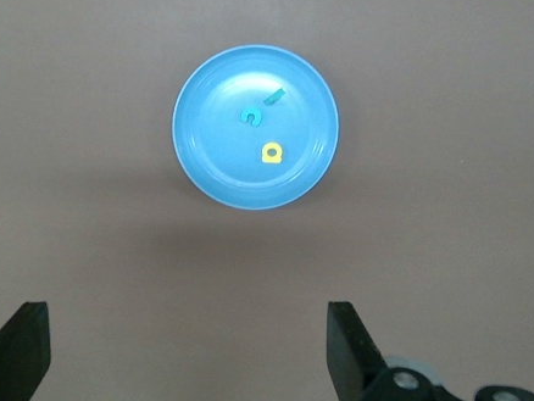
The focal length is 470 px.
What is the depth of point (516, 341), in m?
0.605
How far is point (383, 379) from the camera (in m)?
0.107
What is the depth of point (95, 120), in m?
0.593
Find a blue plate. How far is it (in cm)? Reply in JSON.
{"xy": [255, 116], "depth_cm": 57.7}
